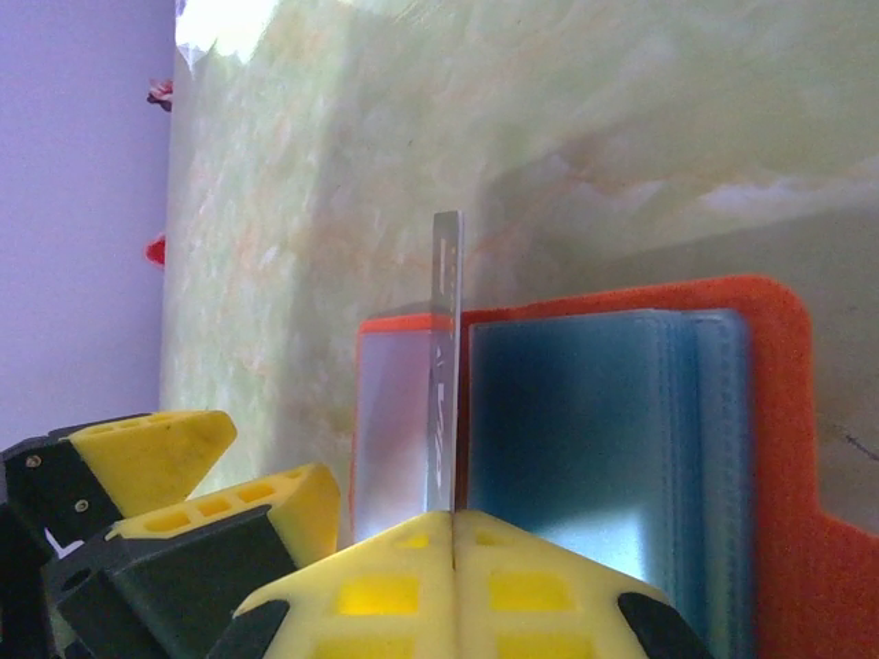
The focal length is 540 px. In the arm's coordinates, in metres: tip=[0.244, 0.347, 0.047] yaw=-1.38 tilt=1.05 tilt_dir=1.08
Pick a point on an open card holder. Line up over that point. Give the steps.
Open card holder: at (776, 398)
Where the gripper would land: (523, 525)
Gap right in the picture ≈ 0.043 m
Gap up in the picture ≈ 0.022 m
Picture right, in the arm's axes = (cos(yaw), sin(yaw)) = (cos(-1.38), sin(-1.38)) = (0.190, -0.982)
Picture up, in the arm's axes = (-sin(yaw), cos(yaw)) = (0.982, 0.190)
Move = gap right × picture right + gap up × picture up = 0.043 × (0.190, -0.982) + 0.022 × (0.982, 0.190) = (0.030, -0.038) m
New position = tip + move = (0.244, 0.347) + (0.030, -0.038) = (0.274, 0.309) m
Length of the move = √(0.030² + (-0.038)²) = 0.048 m
Lined up already (within 0.02 m)? 0.048 ≥ 0.02, so no
